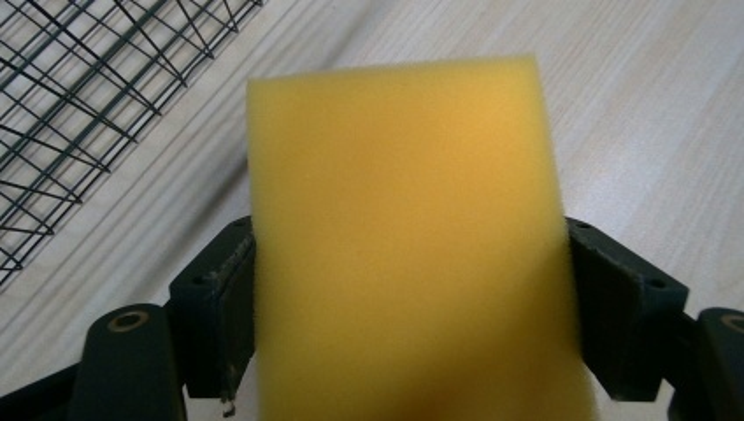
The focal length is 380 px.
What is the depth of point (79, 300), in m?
0.124
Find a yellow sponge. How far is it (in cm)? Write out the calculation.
Location: (404, 244)
Opposite edges: (258, 254), (567, 238)
Size in pixels = sqrt((567 - 258)^2 + (254 - 238)^2) = 309 px
True size ≈ 6.9 cm
Distance from the camera = focal length * true size / size in pixels = 380 * 6.9 / 309 = 8.5 cm
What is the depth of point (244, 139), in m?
0.135
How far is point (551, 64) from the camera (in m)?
0.144
